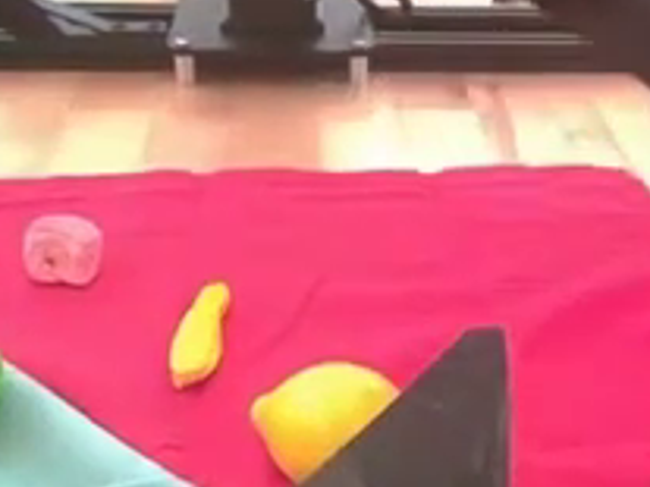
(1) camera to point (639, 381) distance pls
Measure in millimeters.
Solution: 391 millimeters.
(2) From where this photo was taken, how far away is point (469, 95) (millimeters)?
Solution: 645 millimeters.
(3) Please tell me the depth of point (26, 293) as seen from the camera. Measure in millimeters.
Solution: 452 millimeters.
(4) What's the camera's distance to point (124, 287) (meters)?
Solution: 0.45 meters.
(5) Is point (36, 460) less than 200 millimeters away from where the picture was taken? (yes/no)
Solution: No.
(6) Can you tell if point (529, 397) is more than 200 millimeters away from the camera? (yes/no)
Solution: Yes.
